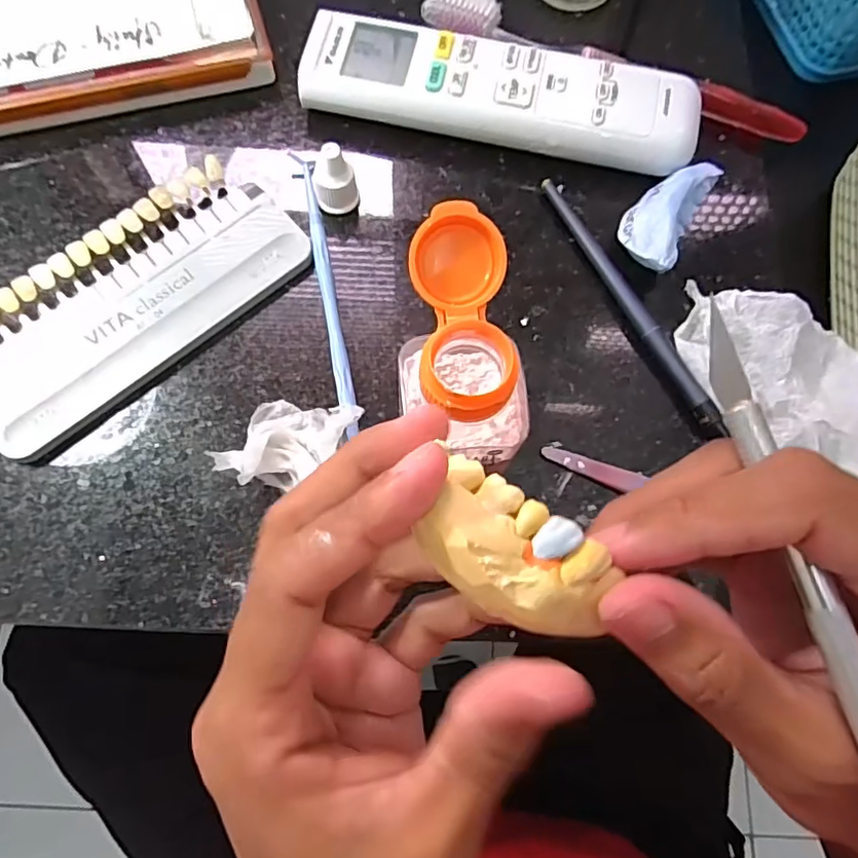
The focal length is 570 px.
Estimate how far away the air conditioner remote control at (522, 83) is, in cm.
26.2
